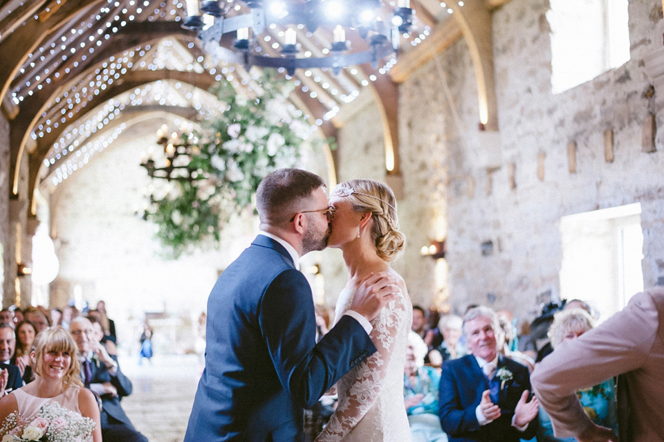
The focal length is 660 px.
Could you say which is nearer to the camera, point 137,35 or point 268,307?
point 268,307

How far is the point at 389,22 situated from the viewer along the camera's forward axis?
4.79m

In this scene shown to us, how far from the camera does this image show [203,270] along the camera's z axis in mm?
18219

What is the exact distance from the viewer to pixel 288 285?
5.45 ft

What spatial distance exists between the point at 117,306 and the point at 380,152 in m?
10.3

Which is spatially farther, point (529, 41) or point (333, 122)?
point (333, 122)

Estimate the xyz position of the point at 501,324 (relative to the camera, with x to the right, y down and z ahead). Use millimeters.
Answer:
(963, 587, 3754)

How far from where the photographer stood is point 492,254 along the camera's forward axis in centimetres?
718

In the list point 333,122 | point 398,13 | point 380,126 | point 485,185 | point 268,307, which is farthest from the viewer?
point 333,122

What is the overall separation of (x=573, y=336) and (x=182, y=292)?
51.2 feet

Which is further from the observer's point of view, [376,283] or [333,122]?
[333,122]

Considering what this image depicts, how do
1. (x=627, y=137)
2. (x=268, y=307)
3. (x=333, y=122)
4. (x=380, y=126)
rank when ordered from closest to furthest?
(x=268, y=307), (x=627, y=137), (x=380, y=126), (x=333, y=122)

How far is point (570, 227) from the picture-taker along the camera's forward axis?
19.6 ft

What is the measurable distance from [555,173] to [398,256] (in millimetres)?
4375

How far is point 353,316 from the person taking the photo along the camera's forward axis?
1.71 m

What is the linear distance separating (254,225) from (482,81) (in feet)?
38.2

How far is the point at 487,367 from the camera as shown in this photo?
122 inches

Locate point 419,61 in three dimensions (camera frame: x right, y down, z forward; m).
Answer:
(1.18, -2.15, 8.91)

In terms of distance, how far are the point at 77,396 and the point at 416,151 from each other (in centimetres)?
687

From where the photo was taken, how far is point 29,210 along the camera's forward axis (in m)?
11.8

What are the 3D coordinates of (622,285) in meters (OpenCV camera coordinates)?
(2.58, 0.57, 5.84)

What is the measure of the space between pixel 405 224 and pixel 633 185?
15.8 ft

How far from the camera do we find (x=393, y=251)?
2.04 metres
